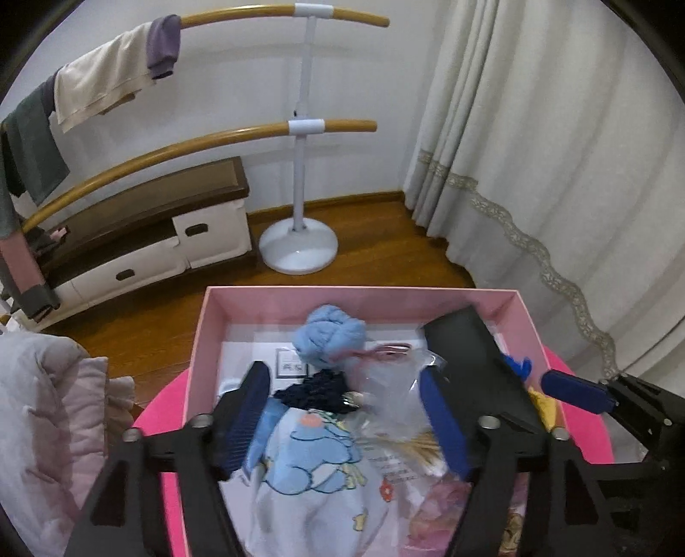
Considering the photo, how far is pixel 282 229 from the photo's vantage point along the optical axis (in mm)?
1256

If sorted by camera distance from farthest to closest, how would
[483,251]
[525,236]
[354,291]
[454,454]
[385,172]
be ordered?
[385,172], [483,251], [525,236], [354,291], [454,454]

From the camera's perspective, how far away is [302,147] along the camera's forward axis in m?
0.834

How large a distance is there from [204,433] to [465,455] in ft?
0.250

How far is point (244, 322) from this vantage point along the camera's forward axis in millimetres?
277

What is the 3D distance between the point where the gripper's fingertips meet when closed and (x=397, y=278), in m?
1.176

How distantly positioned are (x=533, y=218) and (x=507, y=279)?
0.312 meters

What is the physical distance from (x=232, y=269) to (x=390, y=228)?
0.889 meters

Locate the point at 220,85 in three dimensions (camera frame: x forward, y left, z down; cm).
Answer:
(70.6, 45.5, -80.7)

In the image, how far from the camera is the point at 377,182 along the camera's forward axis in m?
1.443

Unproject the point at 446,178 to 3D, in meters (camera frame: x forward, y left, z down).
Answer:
(1.172, -0.536, -0.597)

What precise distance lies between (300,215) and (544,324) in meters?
1.133

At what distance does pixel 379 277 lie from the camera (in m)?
1.255

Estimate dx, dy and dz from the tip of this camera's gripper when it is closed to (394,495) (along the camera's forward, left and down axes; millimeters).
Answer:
(34, -44, 120)

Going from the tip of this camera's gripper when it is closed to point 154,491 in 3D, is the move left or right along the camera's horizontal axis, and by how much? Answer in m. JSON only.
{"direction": "left", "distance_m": 0.054}

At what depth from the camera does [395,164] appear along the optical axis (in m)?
1.370

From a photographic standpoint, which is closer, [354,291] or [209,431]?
[209,431]

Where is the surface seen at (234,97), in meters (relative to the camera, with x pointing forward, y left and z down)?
(0.775, 0.411, -0.785)

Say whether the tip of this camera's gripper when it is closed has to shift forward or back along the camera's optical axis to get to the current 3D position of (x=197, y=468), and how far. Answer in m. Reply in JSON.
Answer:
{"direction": "back", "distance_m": 0.079}

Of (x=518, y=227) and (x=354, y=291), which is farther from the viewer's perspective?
(x=518, y=227)

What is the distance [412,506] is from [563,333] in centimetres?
103.4

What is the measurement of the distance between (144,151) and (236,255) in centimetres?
63.9

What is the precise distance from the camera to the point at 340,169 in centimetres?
128.6

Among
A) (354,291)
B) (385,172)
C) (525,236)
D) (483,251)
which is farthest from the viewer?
(385,172)

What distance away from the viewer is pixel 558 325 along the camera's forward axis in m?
0.794

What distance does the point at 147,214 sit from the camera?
757 millimetres
